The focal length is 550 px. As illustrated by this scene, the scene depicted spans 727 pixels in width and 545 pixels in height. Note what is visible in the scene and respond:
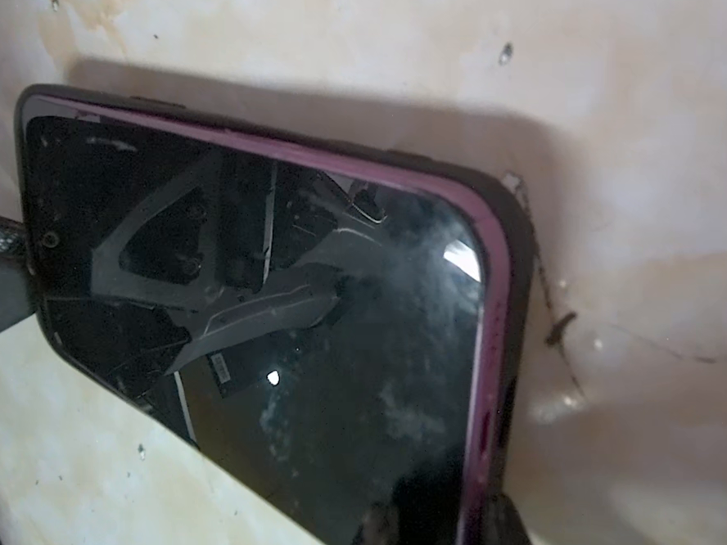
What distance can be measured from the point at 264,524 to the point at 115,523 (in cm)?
7.7

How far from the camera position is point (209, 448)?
0.135m

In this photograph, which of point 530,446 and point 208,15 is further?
point 208,15

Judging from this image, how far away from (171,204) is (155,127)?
0.016 metres

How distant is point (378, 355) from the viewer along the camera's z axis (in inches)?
3.71

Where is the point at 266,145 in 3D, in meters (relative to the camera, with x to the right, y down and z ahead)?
(-0.017, -0.022, 0.102)

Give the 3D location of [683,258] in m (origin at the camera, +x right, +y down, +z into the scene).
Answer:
(0.047, -0.002, 0.075)

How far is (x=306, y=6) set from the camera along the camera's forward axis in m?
0.107

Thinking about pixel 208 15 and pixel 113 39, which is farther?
pixel 113 39

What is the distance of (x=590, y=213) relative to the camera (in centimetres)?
8.2

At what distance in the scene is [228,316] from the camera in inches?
4.66

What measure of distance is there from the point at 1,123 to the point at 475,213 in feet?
0.591

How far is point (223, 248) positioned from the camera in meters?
0.115

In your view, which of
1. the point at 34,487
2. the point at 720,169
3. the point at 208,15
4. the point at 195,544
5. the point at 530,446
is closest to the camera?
the point at 720,169

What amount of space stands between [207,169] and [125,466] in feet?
0.382

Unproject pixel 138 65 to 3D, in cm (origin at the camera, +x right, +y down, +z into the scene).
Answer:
(-5.6, -4.9, 14.3)

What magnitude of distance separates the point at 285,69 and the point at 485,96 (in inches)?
1.82

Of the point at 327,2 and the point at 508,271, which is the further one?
the point at 327,2

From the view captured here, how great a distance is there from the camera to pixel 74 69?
161 millimetres

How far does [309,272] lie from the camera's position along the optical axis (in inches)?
3.94

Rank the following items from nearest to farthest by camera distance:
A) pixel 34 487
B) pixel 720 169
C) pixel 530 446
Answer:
pixel 720 169
pixel 530 446
pixel 34 487

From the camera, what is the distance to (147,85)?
143 mm
